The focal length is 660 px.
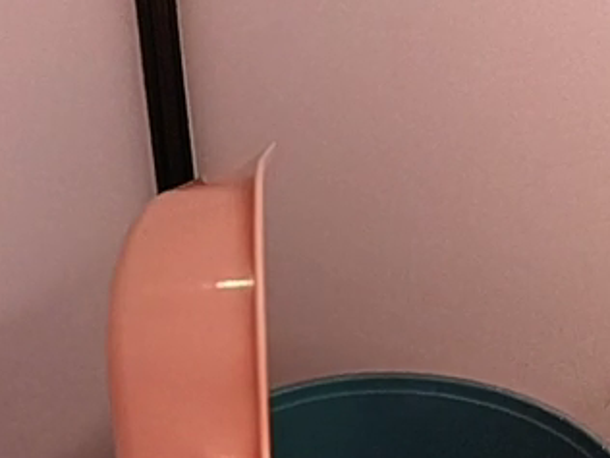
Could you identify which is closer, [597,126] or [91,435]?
[597,126]

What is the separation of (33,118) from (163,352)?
46.6 centimetres

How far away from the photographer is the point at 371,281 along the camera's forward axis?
0.640m

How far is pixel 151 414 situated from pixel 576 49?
0.472 meters

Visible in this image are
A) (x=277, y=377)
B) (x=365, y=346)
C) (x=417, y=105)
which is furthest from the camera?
(x=277, y=377)

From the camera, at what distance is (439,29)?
1.744 ft

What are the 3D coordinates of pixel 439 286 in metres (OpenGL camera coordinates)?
(0.125, -0.052, -0.608)

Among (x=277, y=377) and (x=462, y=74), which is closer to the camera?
(x=462, y=74)

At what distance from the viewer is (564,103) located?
50.4 cm

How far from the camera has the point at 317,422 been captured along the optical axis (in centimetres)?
36.6

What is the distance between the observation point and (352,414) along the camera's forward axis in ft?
1.215

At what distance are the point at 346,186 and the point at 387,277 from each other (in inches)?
3.72

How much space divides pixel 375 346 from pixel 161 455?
55.2 centimetres

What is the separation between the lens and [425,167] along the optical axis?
57.7cm

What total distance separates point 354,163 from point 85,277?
0.273m

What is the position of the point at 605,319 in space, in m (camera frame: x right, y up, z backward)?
(0.266, -0.073, -0.541)

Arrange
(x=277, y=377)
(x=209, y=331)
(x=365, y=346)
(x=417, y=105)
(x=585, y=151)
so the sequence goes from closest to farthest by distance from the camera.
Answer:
(x=209, y=331) < (x=585, y=151) < (x=417, y=105) < (x=365, y=346) < (x=277, y=377)

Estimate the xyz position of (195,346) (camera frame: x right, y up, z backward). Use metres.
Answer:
(-0.020, -0.022, -0.122)

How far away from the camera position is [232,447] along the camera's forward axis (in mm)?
121

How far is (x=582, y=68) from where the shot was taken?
489 mm

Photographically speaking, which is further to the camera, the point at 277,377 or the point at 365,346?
the point at 277,377

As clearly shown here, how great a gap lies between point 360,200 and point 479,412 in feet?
0.979

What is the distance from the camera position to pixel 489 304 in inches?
23.26
